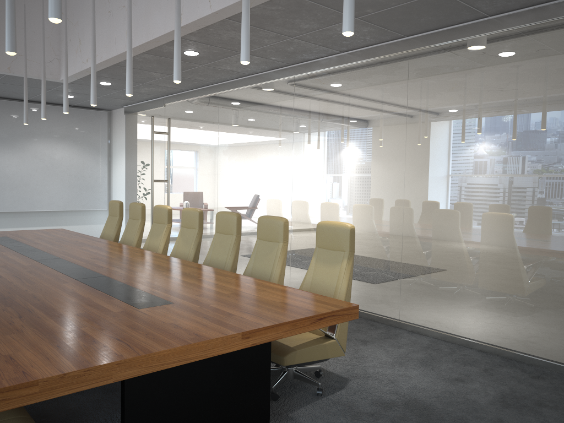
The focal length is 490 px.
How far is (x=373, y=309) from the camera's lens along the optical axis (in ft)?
20.6

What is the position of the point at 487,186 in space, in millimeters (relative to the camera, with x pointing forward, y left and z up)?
(5128, -2160, 257)

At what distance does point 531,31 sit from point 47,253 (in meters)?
5.63

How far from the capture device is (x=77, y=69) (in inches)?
315

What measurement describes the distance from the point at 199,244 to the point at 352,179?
2.18 m

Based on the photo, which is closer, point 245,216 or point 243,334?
point 243,334

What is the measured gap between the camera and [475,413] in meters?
3.78

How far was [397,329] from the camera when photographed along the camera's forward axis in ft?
19.5

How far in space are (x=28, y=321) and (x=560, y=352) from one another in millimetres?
4555

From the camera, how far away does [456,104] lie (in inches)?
211

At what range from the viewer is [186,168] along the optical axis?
9.68 meters

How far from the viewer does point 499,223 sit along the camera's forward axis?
5.04 m

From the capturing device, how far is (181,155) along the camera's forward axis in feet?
32.3

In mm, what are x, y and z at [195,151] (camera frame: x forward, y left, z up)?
(9426, 1663, 1153)

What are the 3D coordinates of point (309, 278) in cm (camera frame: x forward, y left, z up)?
(459, -26, -63)

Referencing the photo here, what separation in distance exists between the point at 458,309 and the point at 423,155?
1.79 meters

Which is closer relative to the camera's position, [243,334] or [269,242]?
[243,334]

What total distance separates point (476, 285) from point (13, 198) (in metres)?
10.0

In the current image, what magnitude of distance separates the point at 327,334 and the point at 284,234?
1.23 m

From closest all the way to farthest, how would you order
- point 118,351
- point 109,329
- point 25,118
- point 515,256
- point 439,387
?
point 118,351 < point 109,329 < point 439,387 < point 515,256 < point 25,118

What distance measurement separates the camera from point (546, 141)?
4686 mm

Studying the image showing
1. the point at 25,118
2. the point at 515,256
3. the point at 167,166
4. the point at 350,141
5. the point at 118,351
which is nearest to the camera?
the point at 118,351

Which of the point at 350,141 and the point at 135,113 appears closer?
the point at 350,141
